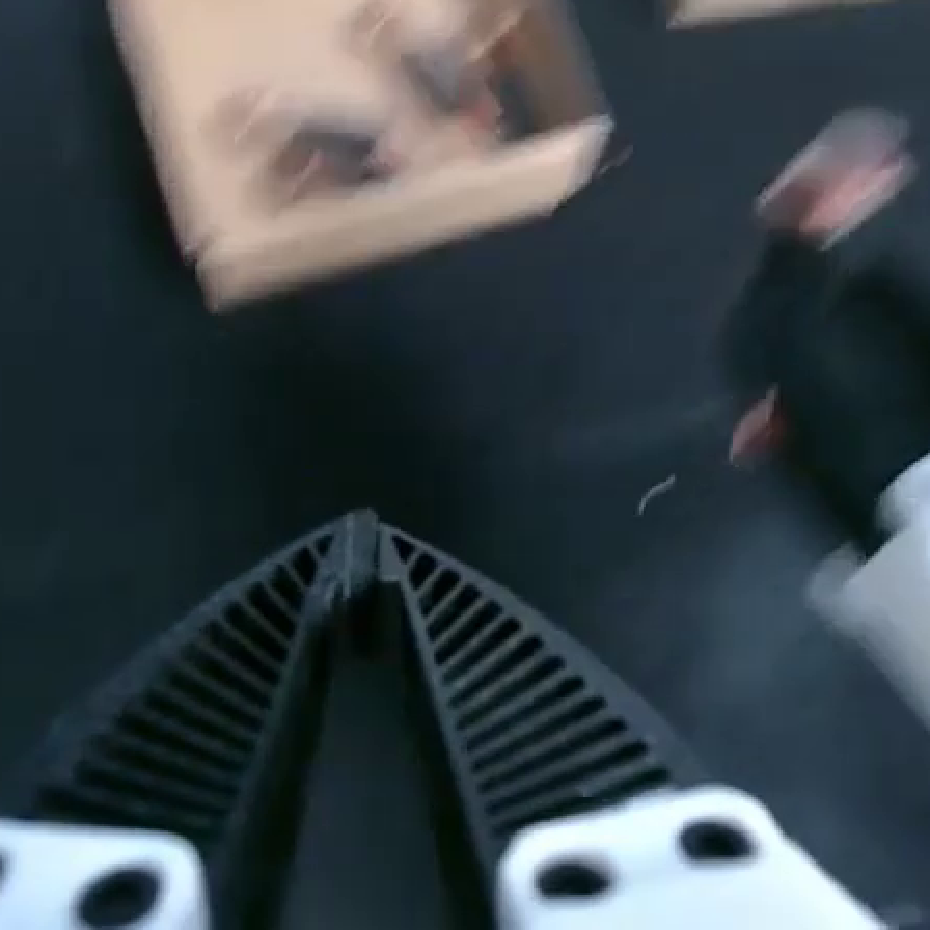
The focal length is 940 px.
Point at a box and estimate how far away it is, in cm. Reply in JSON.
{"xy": [407, 225], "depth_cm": 36.6}
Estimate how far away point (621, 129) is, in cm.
42.2
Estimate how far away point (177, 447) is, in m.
0.360
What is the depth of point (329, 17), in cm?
43.4
